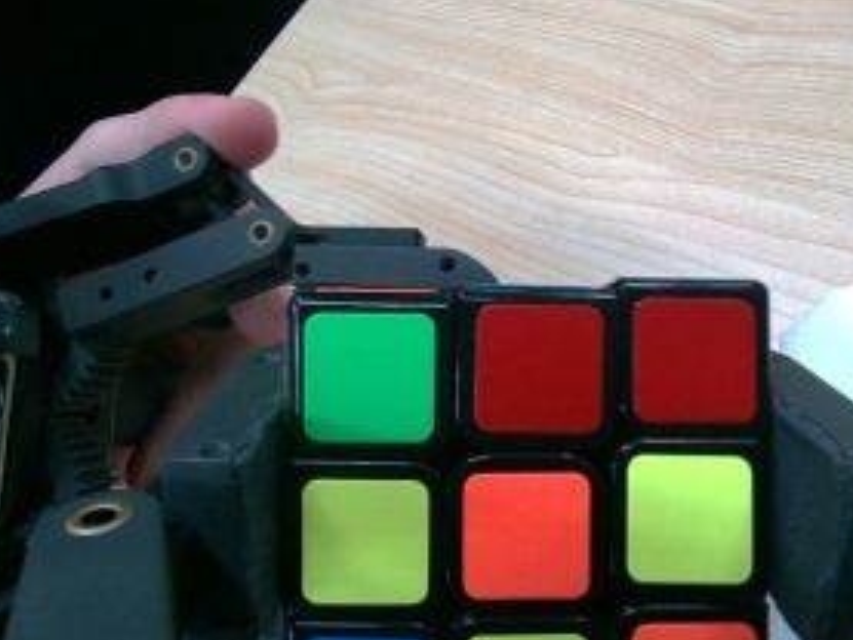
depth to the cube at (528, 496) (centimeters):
8
